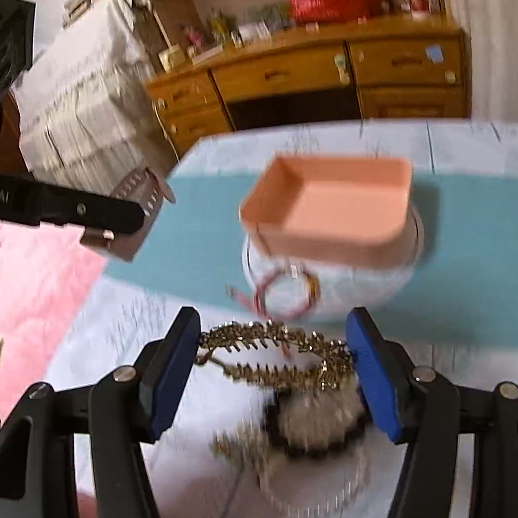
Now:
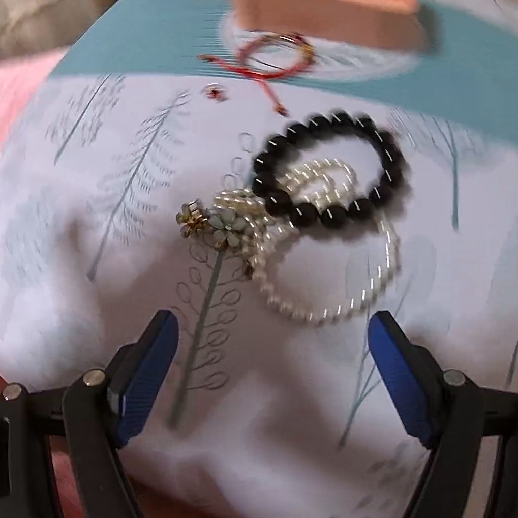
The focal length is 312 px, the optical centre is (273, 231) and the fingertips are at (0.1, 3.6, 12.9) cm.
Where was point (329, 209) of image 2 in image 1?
[311, 449]
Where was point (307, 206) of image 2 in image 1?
[296, 447]
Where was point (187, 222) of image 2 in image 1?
[217, 445]
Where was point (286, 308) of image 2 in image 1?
[283, 505]
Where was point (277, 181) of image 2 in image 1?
[279, 426]
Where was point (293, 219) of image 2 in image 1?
[288, 453]
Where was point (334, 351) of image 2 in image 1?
out of view
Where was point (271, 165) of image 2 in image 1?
[276, 414]
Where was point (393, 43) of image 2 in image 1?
[388, 262]
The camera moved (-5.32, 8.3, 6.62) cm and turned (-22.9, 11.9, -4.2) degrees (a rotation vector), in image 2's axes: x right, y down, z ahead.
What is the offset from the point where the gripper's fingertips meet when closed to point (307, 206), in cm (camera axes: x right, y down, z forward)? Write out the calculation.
In image 1: (296, 447)
Lens distortion: too large to triangulate
Depth by eye ~ 16.3 cm
Right of the camera = (x - centre x) * depth / focal length = (307 - 273) * 16.3 / 312 = 1.8 cm
Down from the camera = (y - centre y) * depth / focal length = (206 - 231) * 16.3 / 312 = -1.3 cm
From the fingertips = (right, down, depth) - fingertips = (1.8, -1.3, 16.3) - (0.1, 3.6, 12.9) = (1.7, -4.9, 3.4) cm
Between the fingers? no
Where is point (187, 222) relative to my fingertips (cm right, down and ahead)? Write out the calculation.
In image 1: (217, 445)
Lens distortion: too large to triangulate
Depth by eye ~ 17.7 cm
Right of the camera = (x - centre x) * depth / focal length = (187 - 273) * 17.7 / 312 = -4.9 cm
Down from the camera = (y - centre y) * depth / focal length = (222 - 231) * 17.7 / 312 = -0.5 cm
From the fingertips = (right, down, depth) - fingertips = (-4.9, -0.5, 17.7) - (0.1, 3.6, 12.9) = (-5.0, -4.1, 4.8) cm
Between the fingers? no
